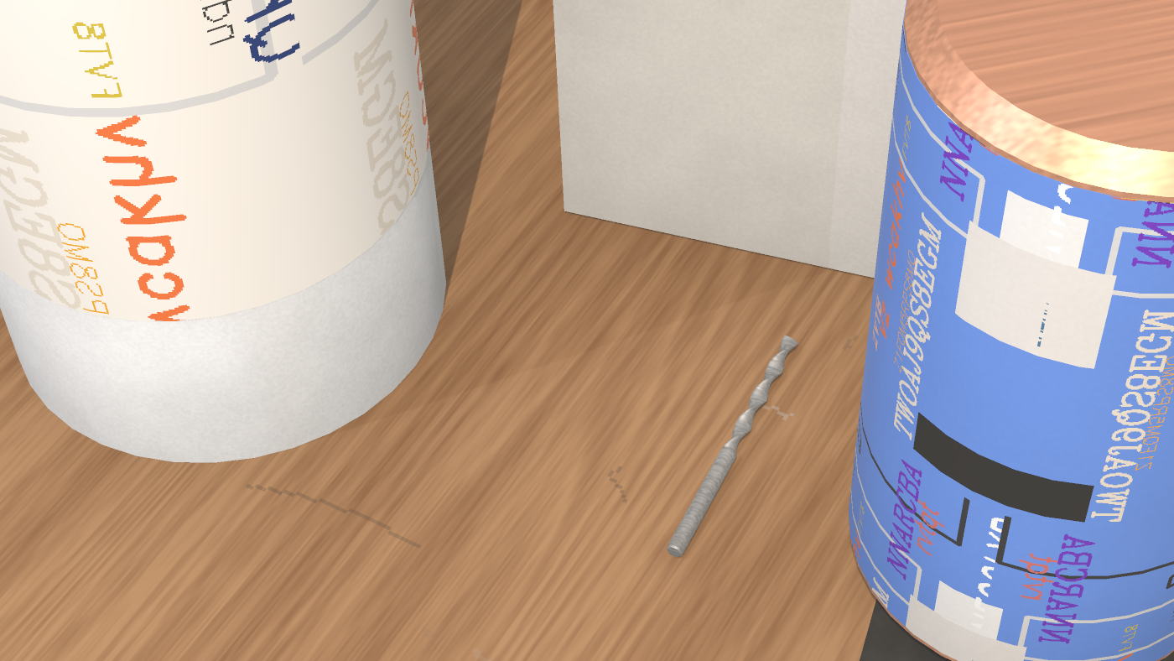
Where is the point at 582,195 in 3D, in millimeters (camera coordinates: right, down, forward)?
(-1, -28, 415)

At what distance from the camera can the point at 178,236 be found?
334mm

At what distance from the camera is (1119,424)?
28.3 centimetres

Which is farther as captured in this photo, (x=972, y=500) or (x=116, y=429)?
(x=116, y=429)

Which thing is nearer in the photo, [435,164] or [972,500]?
[972,500]

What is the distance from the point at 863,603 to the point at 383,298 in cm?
10.4

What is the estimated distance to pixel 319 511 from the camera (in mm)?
370

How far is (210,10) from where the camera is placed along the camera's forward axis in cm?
30.3

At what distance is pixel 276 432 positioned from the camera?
1.233 feet

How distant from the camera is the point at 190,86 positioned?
31.2 centimetres

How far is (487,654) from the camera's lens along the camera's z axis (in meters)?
0.348

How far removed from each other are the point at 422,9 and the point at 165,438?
14.1 cm

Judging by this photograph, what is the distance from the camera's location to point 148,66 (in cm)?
30.7

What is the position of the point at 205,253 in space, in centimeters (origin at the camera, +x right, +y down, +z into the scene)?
(-6.5, -1.3, 33.8)

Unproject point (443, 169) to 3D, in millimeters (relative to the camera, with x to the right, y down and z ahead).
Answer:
(-31, -35, 432)

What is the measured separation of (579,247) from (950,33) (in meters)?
0.157

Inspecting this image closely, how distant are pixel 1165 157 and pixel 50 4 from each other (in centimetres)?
16.2

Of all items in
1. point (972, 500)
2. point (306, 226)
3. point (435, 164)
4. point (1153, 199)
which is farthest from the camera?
point (435, 164)

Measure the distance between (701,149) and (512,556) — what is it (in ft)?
0.299

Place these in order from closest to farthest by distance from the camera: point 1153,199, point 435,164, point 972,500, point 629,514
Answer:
point 1153,199
point 972,500
point 629,514
point 435,164

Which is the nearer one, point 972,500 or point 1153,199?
point 1153,199

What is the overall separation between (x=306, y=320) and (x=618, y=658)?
0.082 metres

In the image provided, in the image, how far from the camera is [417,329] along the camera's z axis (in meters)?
0.389
